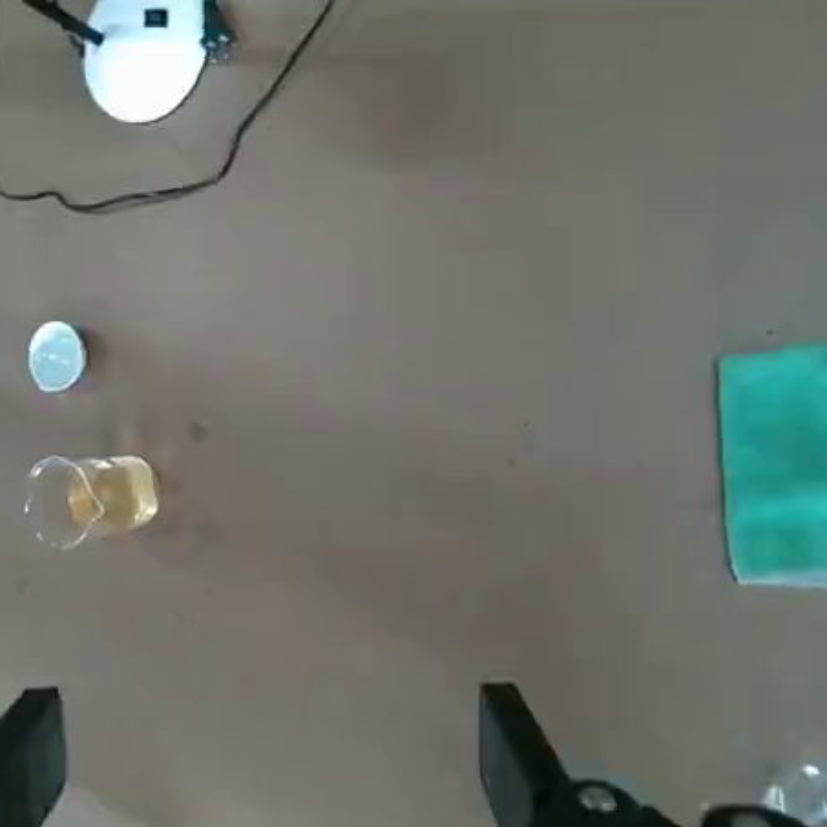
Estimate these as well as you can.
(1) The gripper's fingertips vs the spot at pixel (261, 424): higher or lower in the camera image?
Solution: The gripper's fingertips are lower in the camera image.
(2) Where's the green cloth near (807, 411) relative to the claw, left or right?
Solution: From the hand's current position, the green cloth near (807, 411) is to the right.
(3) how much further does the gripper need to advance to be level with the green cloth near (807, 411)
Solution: In the pointing direction, the distance still to close between the jaws and the green cloth near (807, 411) is 27.8 cm.
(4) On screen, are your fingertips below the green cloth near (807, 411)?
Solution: Yes.
